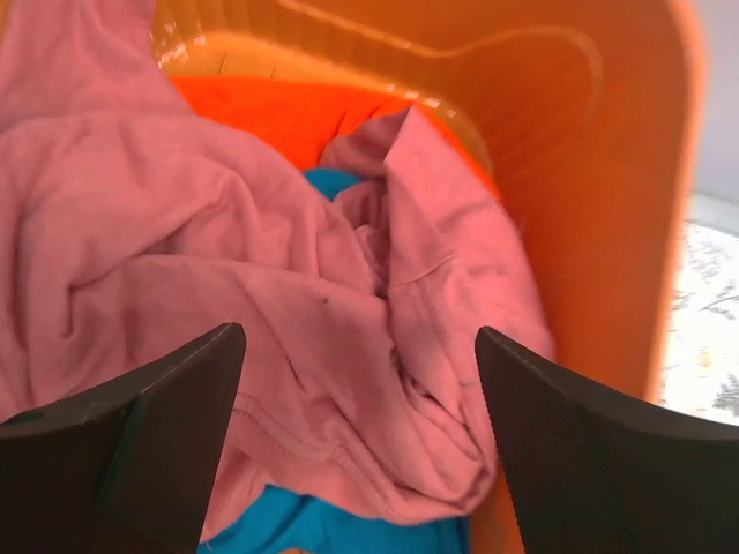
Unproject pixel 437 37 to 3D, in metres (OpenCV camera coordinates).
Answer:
(0.045, -0.142, 0.262)

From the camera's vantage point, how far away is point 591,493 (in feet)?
0.24

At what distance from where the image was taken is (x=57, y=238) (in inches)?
6.85

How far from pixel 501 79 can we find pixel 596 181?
0.09m

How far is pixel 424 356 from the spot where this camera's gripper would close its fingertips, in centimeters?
4.5

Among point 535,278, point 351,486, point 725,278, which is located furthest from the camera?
point 725,278

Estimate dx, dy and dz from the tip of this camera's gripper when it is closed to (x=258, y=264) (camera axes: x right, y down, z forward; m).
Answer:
(-0.042, -0.025, 0.042)

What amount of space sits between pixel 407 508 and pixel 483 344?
9.8cm

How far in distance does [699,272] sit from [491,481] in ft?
0.97

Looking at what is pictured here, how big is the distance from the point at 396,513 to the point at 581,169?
0.18 meters

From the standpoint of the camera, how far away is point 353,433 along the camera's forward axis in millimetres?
196

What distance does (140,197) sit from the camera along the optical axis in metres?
0.19

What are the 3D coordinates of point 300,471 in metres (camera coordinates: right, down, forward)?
(-0.026, 0.083, 0.196)

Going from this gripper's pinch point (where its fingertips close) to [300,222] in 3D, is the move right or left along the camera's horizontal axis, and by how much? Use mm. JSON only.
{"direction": "left", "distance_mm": 26}

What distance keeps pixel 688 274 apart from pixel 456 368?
0.980 ft

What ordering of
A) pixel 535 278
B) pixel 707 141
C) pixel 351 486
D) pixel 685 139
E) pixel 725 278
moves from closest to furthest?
pixel 685 139
pixel 351 486
pixel 535 278
pixel 707 141
pixel 725 278

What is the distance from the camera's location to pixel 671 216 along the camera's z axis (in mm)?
167

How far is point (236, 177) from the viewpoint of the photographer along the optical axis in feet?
0.68

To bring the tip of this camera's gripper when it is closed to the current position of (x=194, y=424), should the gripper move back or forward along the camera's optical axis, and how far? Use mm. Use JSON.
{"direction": "back", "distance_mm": 40}

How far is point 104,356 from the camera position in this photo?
18.0 cm

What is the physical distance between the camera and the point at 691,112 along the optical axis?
0.559ft

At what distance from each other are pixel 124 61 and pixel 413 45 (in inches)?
6.38

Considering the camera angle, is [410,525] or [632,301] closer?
[632,301]

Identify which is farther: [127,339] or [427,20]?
[427,20]

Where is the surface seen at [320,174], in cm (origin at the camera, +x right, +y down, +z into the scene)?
(-2.2, -5.9, 25.0)

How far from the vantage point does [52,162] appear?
0.19 m
